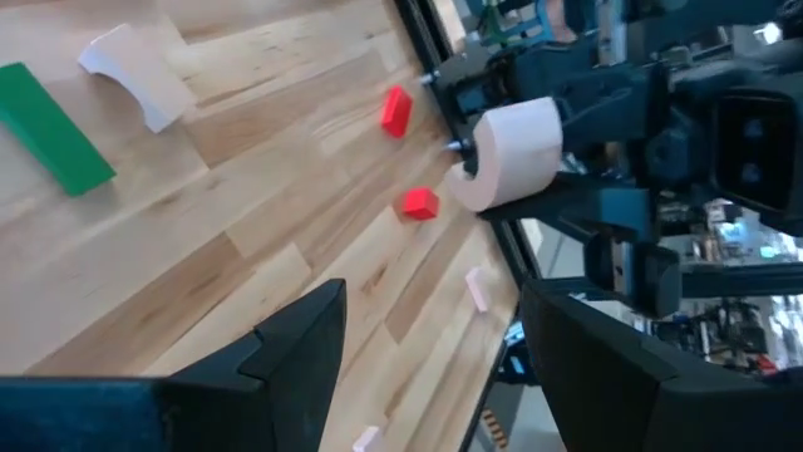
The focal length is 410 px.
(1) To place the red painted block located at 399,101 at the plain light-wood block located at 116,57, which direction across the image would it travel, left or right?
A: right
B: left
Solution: B
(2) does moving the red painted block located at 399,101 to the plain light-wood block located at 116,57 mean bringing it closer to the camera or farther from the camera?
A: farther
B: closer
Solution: B
